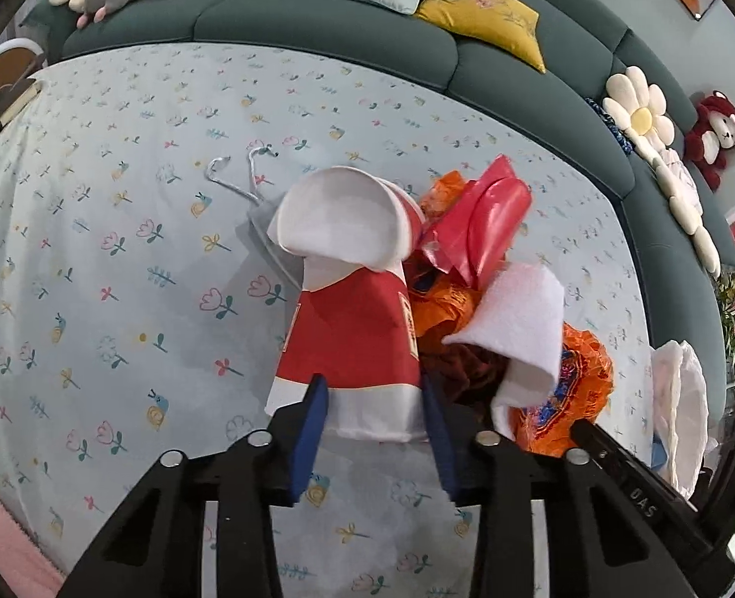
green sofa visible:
true
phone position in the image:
no phone in view
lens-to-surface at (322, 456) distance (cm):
14.9
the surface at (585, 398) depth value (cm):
16.5
